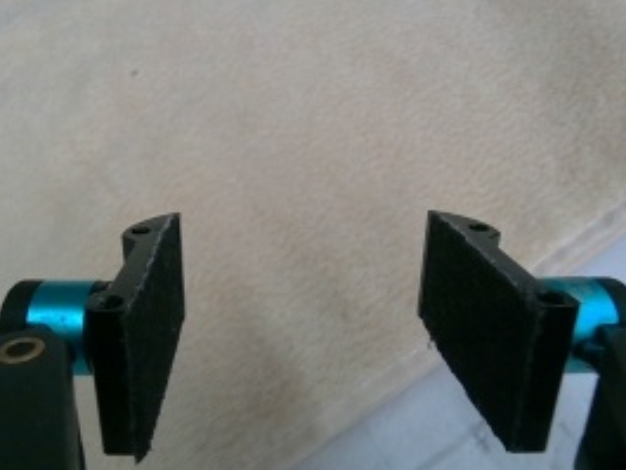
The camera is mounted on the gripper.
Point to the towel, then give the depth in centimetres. [164, 102], 18.7 centimeters
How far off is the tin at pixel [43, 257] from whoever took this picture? not found
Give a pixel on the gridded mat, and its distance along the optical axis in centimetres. no gridded mat visible
